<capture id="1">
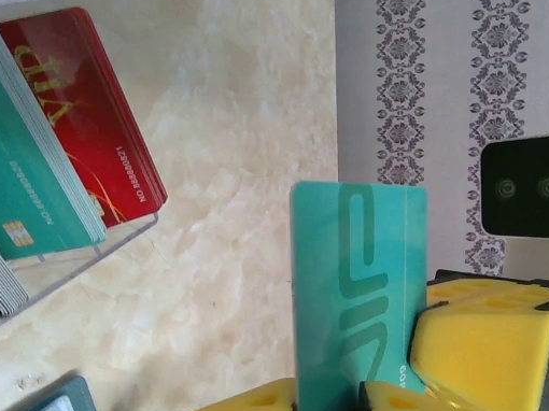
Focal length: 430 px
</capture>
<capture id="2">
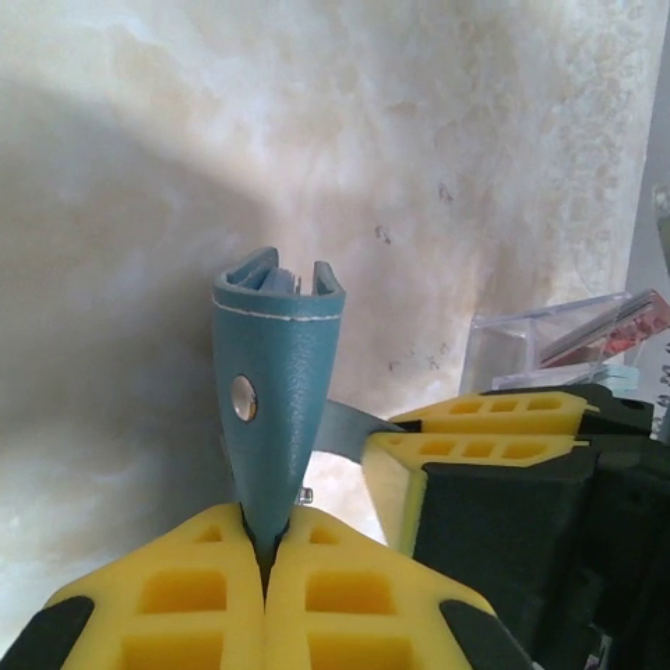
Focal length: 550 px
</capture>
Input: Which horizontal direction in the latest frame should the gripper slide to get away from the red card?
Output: Left
